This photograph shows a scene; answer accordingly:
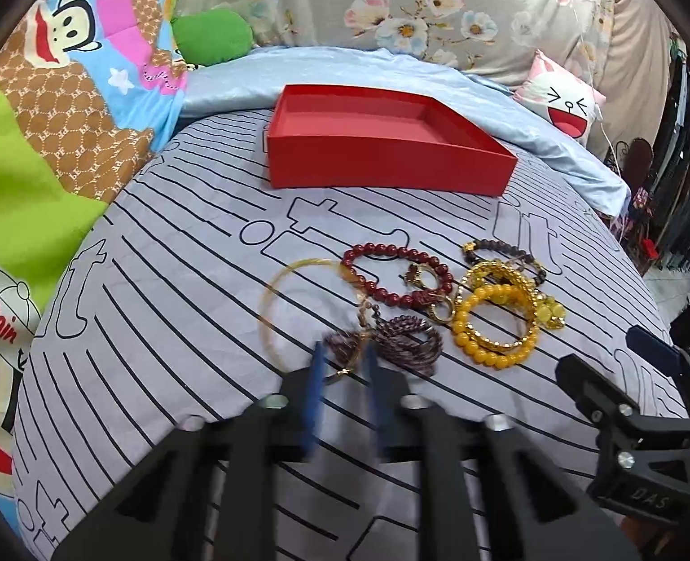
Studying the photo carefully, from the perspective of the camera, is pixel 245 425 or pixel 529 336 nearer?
pixel 245 425

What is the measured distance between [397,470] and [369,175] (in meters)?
0.213

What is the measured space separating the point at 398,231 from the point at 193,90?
0.459 meters

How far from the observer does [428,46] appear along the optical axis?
0.816 meters

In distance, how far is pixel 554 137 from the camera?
507 millimetres

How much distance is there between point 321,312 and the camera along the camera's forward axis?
0.496 ft

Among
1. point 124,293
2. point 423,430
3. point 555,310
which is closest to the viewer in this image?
point 423,430

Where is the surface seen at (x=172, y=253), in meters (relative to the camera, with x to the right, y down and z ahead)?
(-0.121, -0.018, 0.166)

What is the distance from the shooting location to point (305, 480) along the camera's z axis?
0.312 ft

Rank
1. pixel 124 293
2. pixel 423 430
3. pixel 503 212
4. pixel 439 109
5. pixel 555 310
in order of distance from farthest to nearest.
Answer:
pixel 439 109
pixel 503 212
pixel 555 310
pixel 124 293
pixel 423 430

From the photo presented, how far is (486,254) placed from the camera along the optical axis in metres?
0.196

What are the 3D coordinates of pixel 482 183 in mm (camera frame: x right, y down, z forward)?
(137, -96, 238)

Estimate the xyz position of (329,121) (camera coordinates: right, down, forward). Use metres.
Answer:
(-0.021, -0.223, 0.342)

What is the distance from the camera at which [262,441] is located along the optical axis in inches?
2.41

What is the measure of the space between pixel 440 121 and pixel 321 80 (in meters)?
0.235

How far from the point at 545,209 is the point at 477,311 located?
21.7cm

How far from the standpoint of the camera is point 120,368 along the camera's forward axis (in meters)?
0.111

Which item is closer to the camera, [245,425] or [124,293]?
[245,425]

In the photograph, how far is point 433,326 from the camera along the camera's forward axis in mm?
151

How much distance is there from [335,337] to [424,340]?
0.047 meters

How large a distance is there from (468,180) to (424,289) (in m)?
0.143

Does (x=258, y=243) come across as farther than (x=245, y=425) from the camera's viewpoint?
Yes

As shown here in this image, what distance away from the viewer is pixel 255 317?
14.4cm
